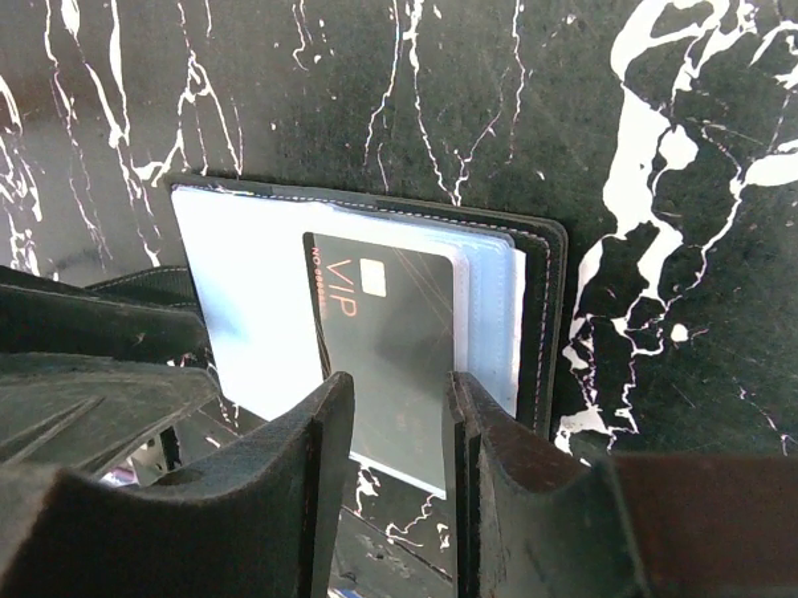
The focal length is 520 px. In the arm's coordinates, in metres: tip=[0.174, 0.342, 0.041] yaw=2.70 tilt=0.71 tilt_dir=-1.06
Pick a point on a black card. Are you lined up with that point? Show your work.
Black card: at (381, 299)
Going straight down, the gripper lands at: (421, 362)
Offset right in the image ≈ -0.014 m
Offset up in the image ≈ 0.018 m
Image right, in the arm's axes = (cos(yaw), sin(yaw)) = (cos(2.70), sin(2.70)) = (-0.904, 0.427)
Image up, in the arm's axes = (-sin(yaw), cos(yaw)) = (-0.427, -0.904)
Move = offset right · image right + offset up · image up = -0.014 · (-0.904, 0.427) + 0.018 · (-0.427, -0.904) = (0.005, -0.022) m
Goal = tip + move = (0.174, 0.342) + (0.005, -0.022) = (0.179, 0.320) m
Distance to move = √(0.005² + (-0.022)²) = 0.023 m
Lined up (within 0.02 m)? 0.023 ≥ 0.02, so no
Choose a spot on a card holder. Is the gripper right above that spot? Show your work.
Card holder: at (540, 238)
Going straight down, the gripper lands at: (421, 362)
Offset right in the image ≈ 0.030 m
Offset up in the image ≈ 0.044 m
Image right, in the arm's axes = (cos(yaw), sin(yaw)) = (cos(2.70), sin(2.70)) = (-0.904, 0.427)
Image up, in the arm's axes = (-sin(yaw), cos(yaw)) = (-0.427, -0.904)
Move = offset right · image right + offset up · image up = 0.030 · (-0.904, 0.427) + 0.044 · (-0.427, -0.904) = (-0.046, -0.027) m
Goal = tip + move = (0.174, 0.342) + (-0.046, -0.027) = (0.128, 0.315) m
Distance to move = √((-0.046)² + (-0.027)²) = 0.053 m
Lined up (within 0.02 m)? 0.053 ≥ 0.02, so no
